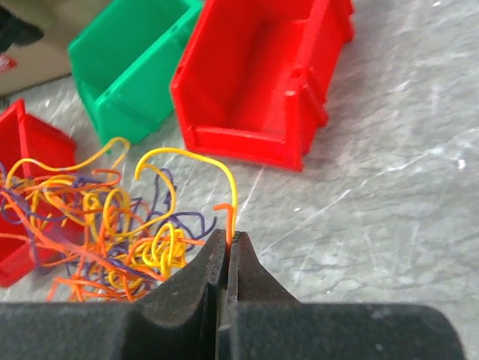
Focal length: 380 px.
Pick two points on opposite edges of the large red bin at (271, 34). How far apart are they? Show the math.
True span ≈ 12.7 cm
Opposite edges: (190, 43), (327, 86)
Span in pixels = √((327 - 190)² + (86 - 43)²) = 144 px
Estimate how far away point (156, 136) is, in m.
0.427
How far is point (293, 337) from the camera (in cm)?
3.1
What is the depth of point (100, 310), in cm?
3.3
